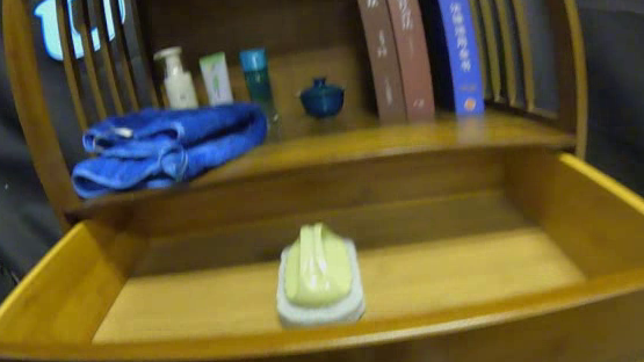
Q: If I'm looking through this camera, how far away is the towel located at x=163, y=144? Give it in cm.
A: Its depth is about 35.9 centimeters.
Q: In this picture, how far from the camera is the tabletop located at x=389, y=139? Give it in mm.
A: Somewhere near 377 millimeters.
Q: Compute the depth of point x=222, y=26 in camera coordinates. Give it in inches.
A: It's about 24.1 inches away.
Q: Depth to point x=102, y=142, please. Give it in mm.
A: Somewhere near 381 millimeters.
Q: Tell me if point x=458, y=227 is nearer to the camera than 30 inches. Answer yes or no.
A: Yes
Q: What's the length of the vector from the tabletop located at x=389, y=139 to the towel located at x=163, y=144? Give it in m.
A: They're about 0.224 meters apart.
